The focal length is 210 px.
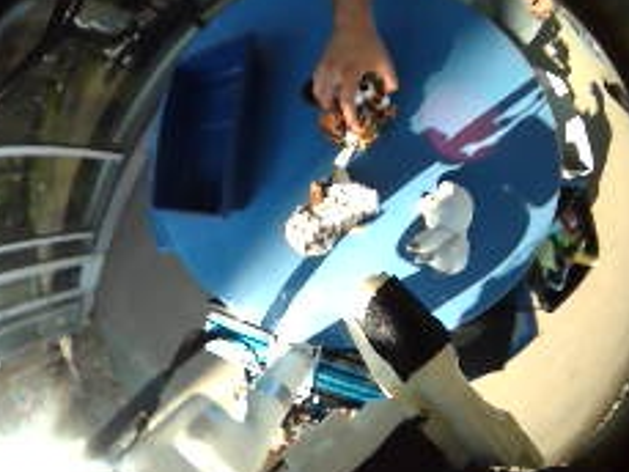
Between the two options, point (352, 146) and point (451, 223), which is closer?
point (451, 223)

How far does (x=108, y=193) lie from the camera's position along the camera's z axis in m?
1.402

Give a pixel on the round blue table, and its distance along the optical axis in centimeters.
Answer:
(262, 262), 44.9 centimeters

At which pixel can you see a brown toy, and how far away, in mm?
(366, 119), 317 mm

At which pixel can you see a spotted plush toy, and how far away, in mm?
[330, 218], 327 mm

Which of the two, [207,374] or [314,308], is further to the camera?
[207,374]

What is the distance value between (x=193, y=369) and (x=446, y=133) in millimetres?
2336

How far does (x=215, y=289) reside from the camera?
490 mm

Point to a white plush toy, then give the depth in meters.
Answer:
(443, 229), 0.284 meters

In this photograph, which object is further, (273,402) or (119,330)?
(119,330)

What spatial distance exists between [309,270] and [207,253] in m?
0.272

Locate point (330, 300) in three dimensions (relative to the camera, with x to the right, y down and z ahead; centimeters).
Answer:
(3.6, 13.1, 41.3)

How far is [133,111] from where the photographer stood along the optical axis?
1.184 m

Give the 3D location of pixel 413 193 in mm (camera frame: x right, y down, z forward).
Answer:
(178, -79, 361)

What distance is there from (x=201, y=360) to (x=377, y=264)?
1.891 metres

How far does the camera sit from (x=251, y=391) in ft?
1.089

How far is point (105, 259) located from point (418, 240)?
3.214 meters

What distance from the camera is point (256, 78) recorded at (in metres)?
0.421

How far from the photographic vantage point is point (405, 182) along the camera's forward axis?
364 millimetres

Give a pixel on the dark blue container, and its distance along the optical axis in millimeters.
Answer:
(210, 146), 459 millimeters

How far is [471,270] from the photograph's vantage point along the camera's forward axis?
0.339m

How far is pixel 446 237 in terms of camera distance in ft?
0.925
